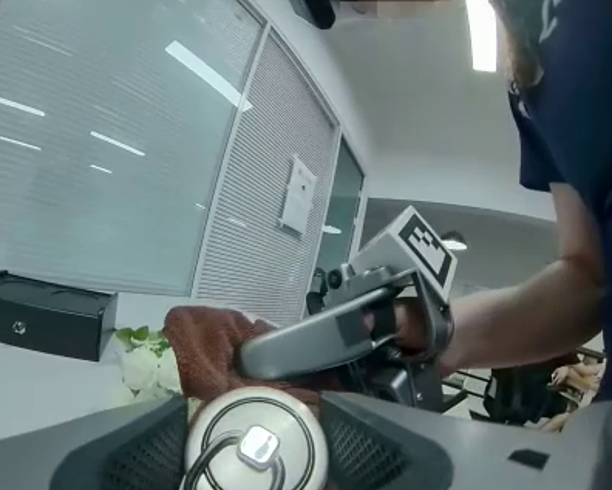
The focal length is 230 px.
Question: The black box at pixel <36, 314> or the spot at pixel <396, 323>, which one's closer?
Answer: spot at pixel <396, 323>

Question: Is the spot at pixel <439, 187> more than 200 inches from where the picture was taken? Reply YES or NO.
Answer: NO.

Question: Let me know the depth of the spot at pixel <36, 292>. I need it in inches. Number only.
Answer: 8.4

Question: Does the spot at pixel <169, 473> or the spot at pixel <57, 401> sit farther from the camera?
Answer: spot at pixel <57, 401>

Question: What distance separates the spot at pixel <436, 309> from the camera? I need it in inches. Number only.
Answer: 5.8

